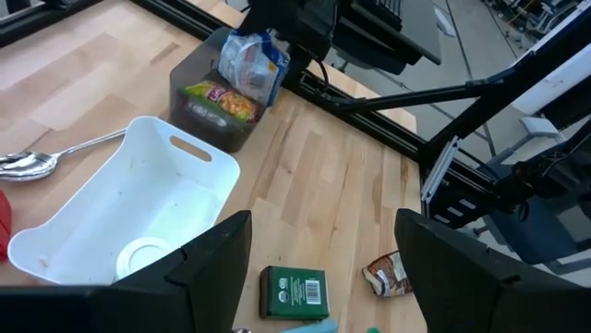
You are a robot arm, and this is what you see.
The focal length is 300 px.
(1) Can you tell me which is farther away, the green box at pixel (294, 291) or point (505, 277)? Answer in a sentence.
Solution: Of the two, the green box at pixel (294, 291) and point (505, 277), the farther is the green box at pixel (294, 291).
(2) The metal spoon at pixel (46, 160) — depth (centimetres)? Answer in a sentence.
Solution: The metal spoon at pixel (46, 160) has a depth from the camera of 34.2 cm.
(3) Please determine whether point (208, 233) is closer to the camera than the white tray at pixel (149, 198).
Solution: yes
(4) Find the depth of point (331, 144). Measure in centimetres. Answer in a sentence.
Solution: The camera sees point (331, 144) at a depth of 59.8 cm.
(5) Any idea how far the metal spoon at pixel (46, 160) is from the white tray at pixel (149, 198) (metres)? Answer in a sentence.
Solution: The distance of the metal spoon at pixel (46, 160) from the white tray at pixel (149, 198) is about 0.118 m.
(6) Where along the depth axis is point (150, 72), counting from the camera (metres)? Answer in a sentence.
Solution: The camera sees point (150, 72) at a depth of 0.499 m.
